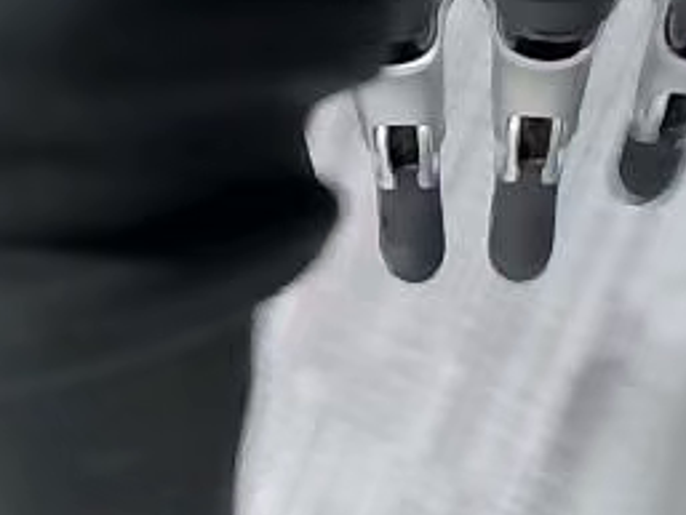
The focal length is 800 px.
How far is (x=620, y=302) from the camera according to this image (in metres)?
0.545

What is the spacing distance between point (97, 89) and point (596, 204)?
0.560m

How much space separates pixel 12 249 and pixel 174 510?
0.89 inches

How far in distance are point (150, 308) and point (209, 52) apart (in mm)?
16

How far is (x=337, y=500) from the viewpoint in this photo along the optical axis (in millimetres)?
640

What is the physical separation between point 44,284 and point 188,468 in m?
0.018

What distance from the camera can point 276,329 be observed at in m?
0.712

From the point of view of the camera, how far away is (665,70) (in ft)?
0.439

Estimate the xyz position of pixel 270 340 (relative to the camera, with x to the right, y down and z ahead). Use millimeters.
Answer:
(-61, 72, 712)

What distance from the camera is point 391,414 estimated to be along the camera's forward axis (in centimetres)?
63.0

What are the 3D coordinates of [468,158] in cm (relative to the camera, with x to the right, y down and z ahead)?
(10.0, -7.8, 63.9)

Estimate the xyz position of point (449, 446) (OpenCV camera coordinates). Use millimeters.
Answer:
(80, 142, 595)

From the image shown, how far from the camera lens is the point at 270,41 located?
0.172 ft

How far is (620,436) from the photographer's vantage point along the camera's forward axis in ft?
1.724

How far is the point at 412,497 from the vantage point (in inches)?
23.78

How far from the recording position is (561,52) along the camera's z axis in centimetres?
12.6

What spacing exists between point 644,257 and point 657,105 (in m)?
0.426
